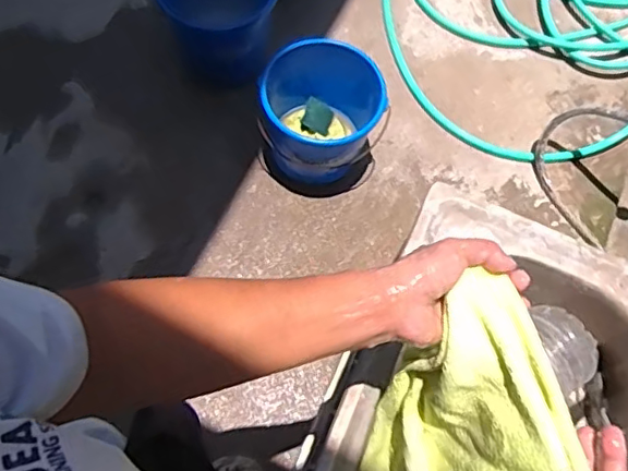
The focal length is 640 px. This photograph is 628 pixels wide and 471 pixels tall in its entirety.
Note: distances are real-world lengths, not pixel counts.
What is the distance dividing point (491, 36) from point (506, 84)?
0.547ft

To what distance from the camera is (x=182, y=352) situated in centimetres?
39.8

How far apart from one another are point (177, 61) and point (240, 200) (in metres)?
0.37

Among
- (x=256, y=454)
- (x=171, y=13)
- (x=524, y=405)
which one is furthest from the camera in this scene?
(x=171, y=13)

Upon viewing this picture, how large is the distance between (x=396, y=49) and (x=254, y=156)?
0.51 metres

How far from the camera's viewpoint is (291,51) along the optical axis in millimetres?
1413

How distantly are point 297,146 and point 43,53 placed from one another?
711 millimetres

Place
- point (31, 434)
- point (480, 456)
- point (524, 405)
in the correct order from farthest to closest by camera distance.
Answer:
point (480, 456) > point (524, 405) > point (31, 434)

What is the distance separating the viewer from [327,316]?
0.42 m

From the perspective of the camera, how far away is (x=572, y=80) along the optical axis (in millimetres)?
1703

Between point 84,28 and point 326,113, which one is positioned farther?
point 84,28

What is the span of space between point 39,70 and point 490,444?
1.48 m

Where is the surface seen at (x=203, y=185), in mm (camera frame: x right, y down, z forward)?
(-268, -120, 1539)

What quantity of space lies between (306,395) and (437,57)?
37.58 inches

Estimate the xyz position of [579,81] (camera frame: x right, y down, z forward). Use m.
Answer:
(0.711, -0.413, 1.704)

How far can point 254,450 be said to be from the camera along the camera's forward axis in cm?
127.1

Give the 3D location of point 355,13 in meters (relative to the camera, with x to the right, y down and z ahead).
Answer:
(0.113, -0.595, 1.708)

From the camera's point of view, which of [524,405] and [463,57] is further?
[463,57]

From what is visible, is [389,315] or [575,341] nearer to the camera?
[389,315]

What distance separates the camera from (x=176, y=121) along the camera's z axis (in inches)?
60.59

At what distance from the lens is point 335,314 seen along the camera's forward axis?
424mm

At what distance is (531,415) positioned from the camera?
1.459 ft

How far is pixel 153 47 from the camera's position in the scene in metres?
1.52
